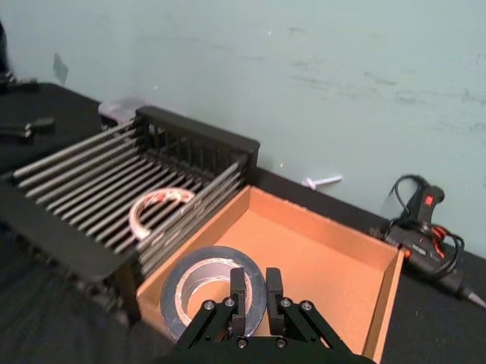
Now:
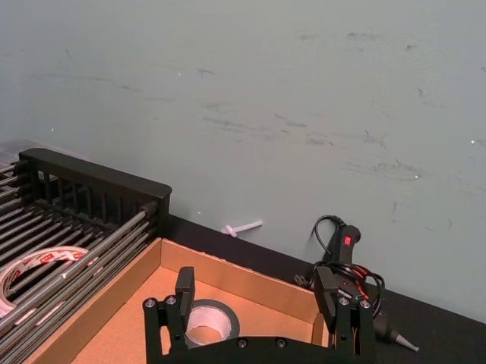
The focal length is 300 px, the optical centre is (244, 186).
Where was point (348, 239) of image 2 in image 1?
[429, 199]
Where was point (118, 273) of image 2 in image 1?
[216, 213]
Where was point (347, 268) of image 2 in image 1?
[425, 227]
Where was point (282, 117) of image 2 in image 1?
[370, 74]
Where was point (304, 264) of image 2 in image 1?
[380, 219]
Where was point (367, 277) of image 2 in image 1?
[446, 237]
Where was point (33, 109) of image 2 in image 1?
[140, 69]
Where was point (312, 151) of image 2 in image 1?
[400, 109]
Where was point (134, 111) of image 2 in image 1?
[226, 70]
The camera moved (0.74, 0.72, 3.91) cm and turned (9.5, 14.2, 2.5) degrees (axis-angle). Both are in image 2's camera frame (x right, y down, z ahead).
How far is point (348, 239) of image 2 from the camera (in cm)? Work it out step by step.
Same point in image 1: (429, 199)
Lens distortion: small
Corrected for the turn = (429, 199) rotated by (-9.5, -14.2, -2.5) degrees = (342, 240)
Parallax in x = 342 − 348 = -6 px, too small to triangulate
Depth by eye ≈ 35.9 cm
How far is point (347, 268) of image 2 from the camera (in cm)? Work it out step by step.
Same point in image 1: (425, 227)
Lens distortion: small
Corrected for the turn = (425, 227) rotated by (-9.5, -14.2, -2.5) degrees = (342, 266)
Parallax in x = 342 − 347 = -5 px, too small to triangulate
Depth by eye ≈ 33.2 cm
